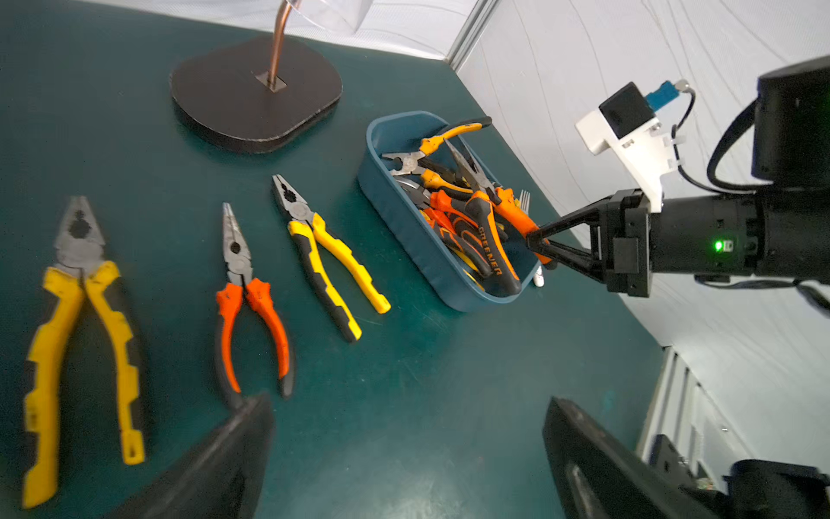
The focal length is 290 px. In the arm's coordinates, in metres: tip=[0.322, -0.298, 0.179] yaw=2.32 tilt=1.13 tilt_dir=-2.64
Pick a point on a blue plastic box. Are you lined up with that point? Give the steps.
Blue plastic box: pixel (404, 220)
Spot straight below the gripper: (304, 443)
Error right in the image ≈ 0.058 m
Error up in the image ≈ 0.192 m
Image right, in the arm's axes = (cos(yaw), sin(yaw)) = (cos(2.32), sin(2.32)) = (-0.681, 0.732)
Image up, in the arm's axes = (-sin(yaw), cos(yaw)) = (-0.732, -0.681)
Move = error right × image right + error up × image up = 0.058 × (-0.681, 0.732) + 0.192 × (-0.732, -0.681) = (-0.180, -0.088) m
Goal = tip + move = (0.322, -0.298) + (-0.180, -0.088) = (0.142, -0.386) m
Length of the move = √((-0.180)² + (-0.088)²) = 0.200 m
Lined up (within 0.02 m)? 0.200 ≥ 0.02, so no
